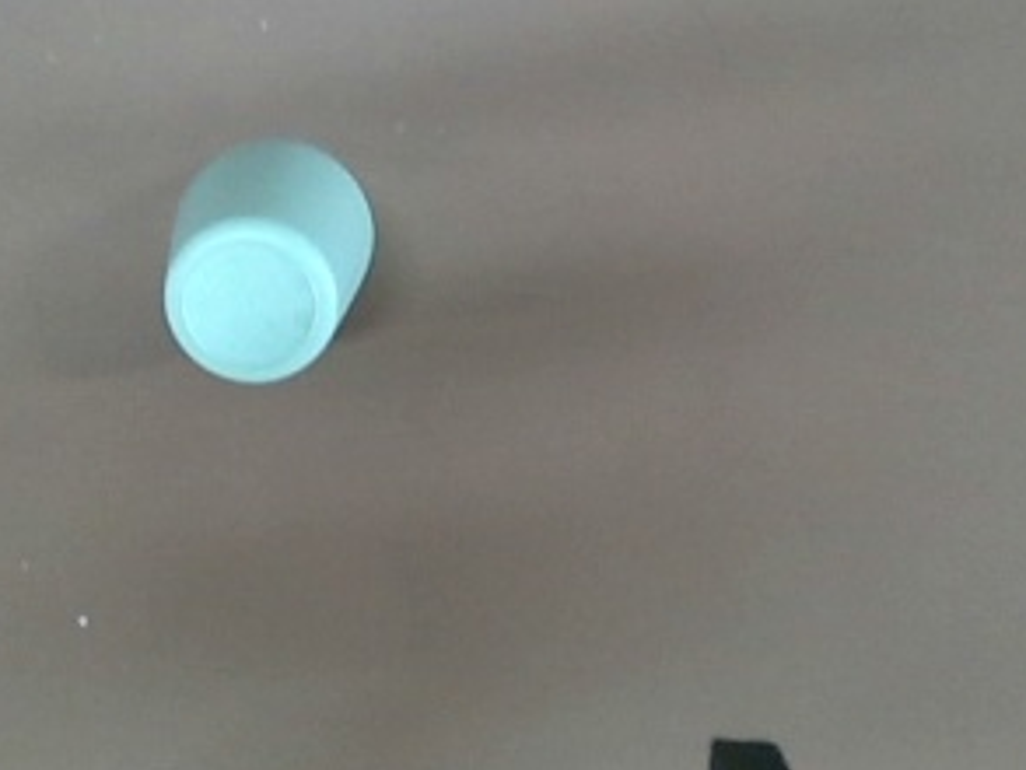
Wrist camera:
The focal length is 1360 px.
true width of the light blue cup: 64 millimeters
